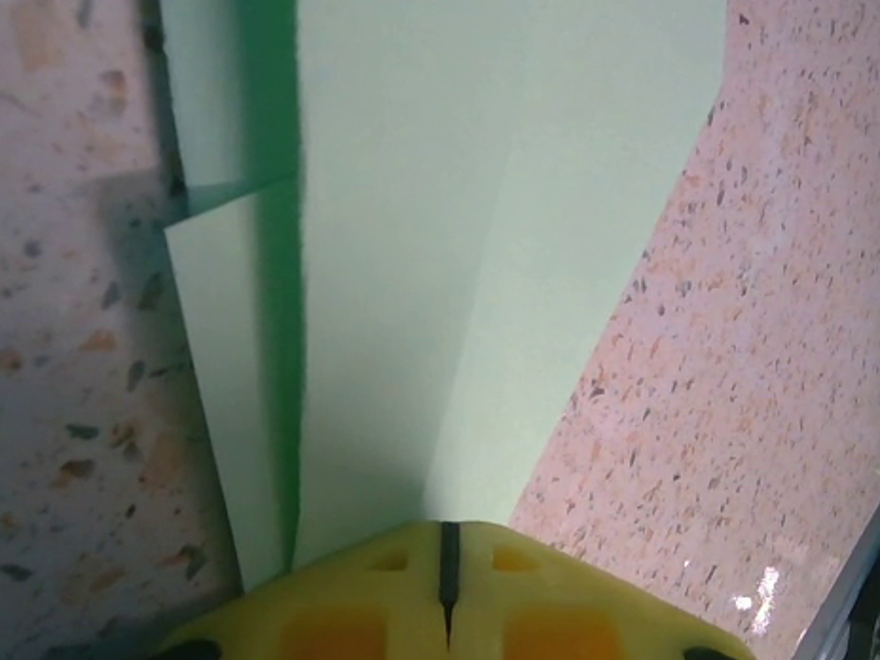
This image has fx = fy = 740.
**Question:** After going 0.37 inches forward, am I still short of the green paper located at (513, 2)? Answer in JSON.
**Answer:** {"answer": true}

